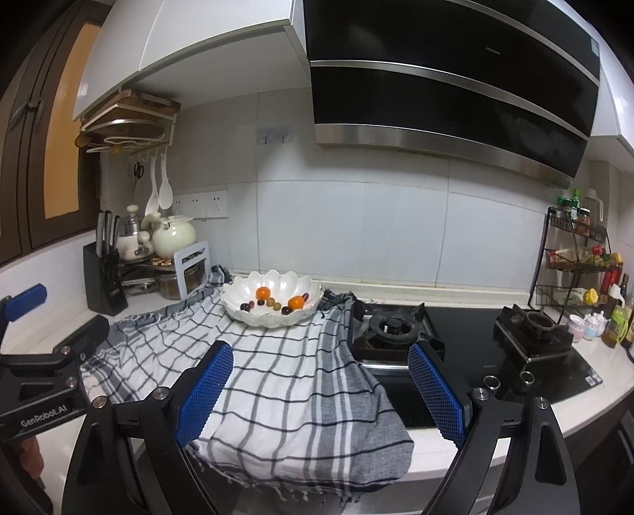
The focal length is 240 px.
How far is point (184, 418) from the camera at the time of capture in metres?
0.065

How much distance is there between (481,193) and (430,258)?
0.912ft

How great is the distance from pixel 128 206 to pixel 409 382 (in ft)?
3.268

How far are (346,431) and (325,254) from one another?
0.547 meters

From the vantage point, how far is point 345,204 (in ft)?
2.319

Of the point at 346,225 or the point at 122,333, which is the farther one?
the point at 346,225

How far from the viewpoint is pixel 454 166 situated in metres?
0.614

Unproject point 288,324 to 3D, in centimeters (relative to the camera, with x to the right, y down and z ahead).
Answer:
(-7.8, 12.5, 57.6)

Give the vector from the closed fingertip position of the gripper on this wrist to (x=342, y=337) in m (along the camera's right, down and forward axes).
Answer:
(0.043, 0.101, 0.369)

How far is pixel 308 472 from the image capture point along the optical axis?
0.832 ft

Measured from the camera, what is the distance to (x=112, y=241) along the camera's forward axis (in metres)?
0.535

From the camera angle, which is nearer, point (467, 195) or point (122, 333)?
point (122, 333)

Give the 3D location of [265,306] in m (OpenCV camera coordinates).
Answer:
(-0.159, 0.099, 0.683)

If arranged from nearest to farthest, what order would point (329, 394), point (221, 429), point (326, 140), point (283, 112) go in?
point (221, 429), point (329, 394), point (326, 140), point (283, 112)

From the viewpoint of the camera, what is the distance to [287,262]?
0.796m

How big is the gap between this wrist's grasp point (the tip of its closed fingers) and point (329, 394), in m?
0.309

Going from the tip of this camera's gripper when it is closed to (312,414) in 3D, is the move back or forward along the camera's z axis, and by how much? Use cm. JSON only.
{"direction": "forward", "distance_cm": 20.6}

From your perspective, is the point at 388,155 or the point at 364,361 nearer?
the point at 364,361

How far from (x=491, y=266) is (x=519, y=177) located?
13.19 inches

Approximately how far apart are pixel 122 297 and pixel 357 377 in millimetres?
750

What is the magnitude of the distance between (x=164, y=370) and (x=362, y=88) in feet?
2.504

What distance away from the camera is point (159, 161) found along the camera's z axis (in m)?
0.624

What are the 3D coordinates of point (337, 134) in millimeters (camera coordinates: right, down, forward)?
(43, -349, 547)

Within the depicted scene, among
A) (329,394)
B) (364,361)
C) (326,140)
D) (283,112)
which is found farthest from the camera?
(283,112)

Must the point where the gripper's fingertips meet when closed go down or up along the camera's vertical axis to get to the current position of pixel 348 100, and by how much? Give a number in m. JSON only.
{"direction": "up", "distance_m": 0.446}

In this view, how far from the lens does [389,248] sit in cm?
73.3

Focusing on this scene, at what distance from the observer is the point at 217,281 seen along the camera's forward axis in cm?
77.4
